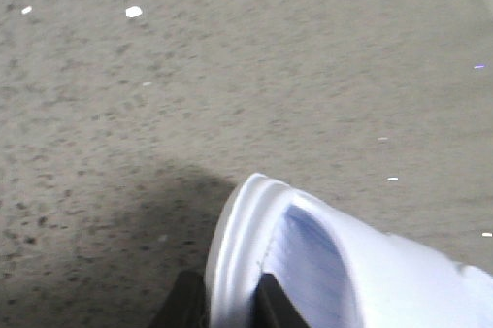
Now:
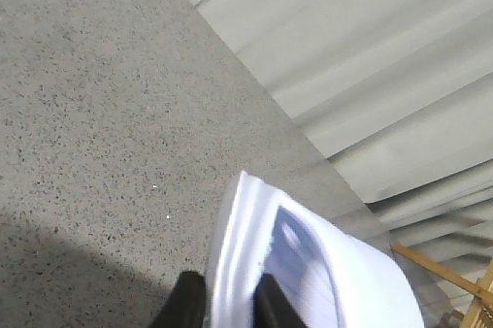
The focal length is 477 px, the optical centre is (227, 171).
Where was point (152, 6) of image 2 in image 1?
out of view
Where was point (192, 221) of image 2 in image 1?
[415, 188]
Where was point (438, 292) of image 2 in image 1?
out of view
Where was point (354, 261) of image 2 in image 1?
moved
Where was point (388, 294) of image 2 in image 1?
moved
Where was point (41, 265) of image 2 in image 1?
hidden
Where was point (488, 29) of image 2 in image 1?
out of view
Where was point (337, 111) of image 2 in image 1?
out of view
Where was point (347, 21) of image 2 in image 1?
out of view
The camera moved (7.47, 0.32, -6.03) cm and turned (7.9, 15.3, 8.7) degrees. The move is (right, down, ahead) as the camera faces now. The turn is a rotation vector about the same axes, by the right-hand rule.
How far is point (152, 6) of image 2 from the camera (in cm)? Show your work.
Match in image 1: out of view, so can't triangulate
Estimated depth ≈ 51.5 cm
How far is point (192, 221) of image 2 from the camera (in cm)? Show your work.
Match in image 1: (415, 188)
Lens distortion: small
Without the rotation = (415, 188) rotated by (-7.9, -15.3, -8.7) degrees = (286, 234)
Disparity in x = 286 - 192 = 94 px
Pixels from centre = 286 - 227 = 59 px
Depth = (focal length * move right - pixels from centre * move ahead) / disparity = (477 * 7.47 - 59 * (-6.03)) / 94 = (3563.19 - (-355.77)) / 94 = 3918.96 / 94 = 41.7 cm
